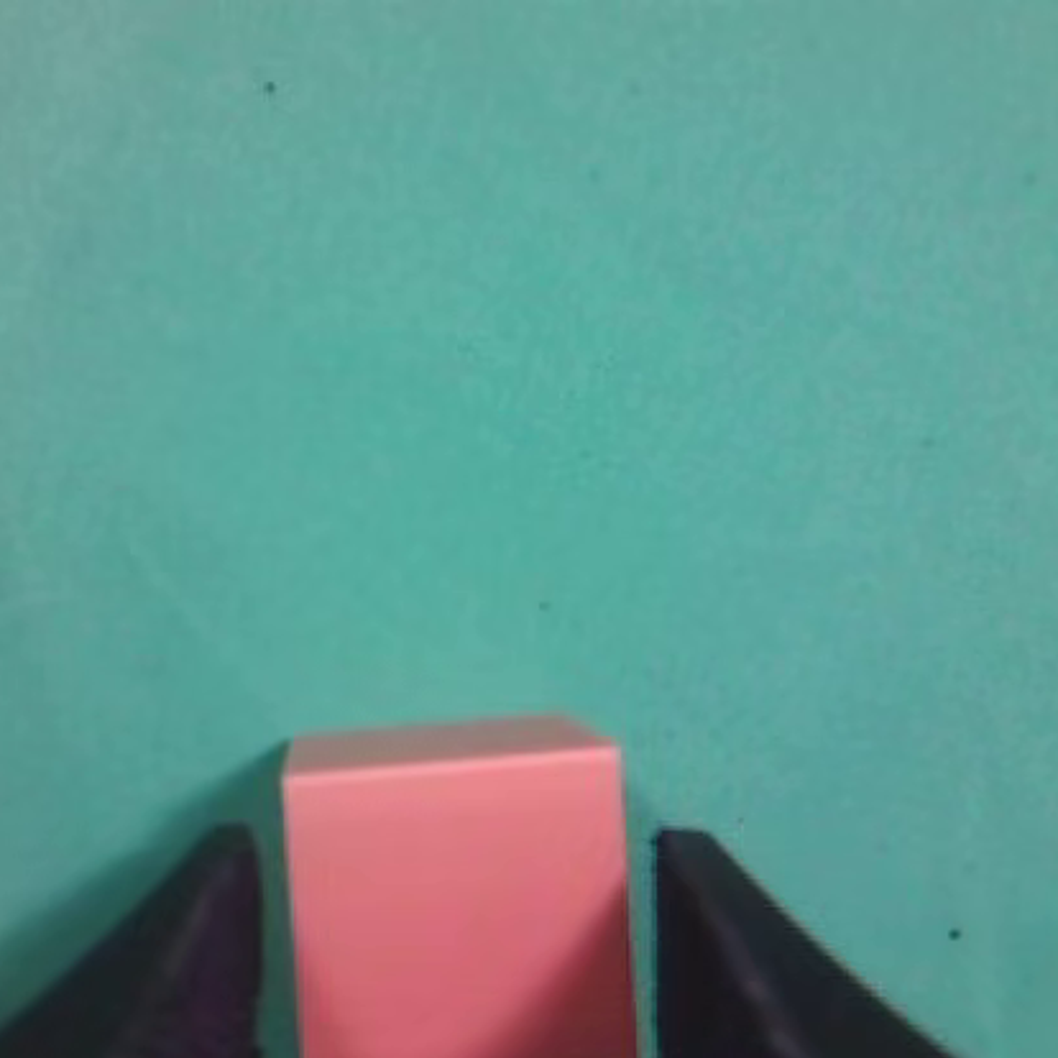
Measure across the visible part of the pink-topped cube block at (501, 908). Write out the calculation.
Actual span ≈ 3.1 cm
Edge pixels: (293, 923), (627, 900)
Span in pixels = sqrt((627 - 293)^2 + (923 - 900)^2) = 335 px
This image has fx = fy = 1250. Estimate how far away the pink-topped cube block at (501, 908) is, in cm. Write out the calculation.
Distance = focal length * actual span / span in pixels = 1250 * 3.1 / 335 = 11.6 cm
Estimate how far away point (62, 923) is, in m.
0.145
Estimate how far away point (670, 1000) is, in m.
0.109
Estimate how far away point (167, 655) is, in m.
0.148
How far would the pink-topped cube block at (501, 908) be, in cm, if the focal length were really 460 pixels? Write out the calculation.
Distance = focal length * actual span / span in pixels = 460 * 3.1 / 335 = 4.3 cm
